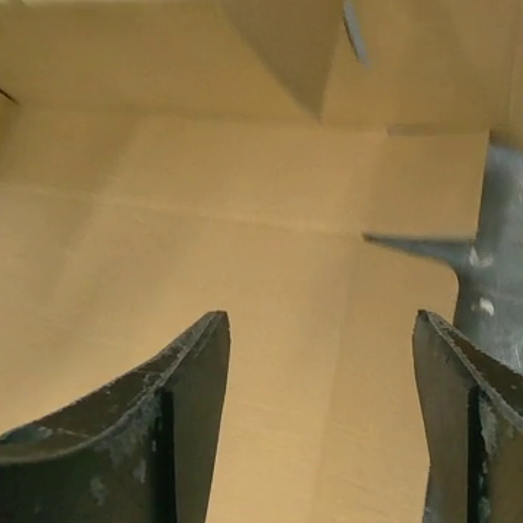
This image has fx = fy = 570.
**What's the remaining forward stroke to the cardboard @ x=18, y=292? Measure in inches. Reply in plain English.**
Still 5.1 inches.

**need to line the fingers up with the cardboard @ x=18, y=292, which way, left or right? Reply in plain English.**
Looks like left.

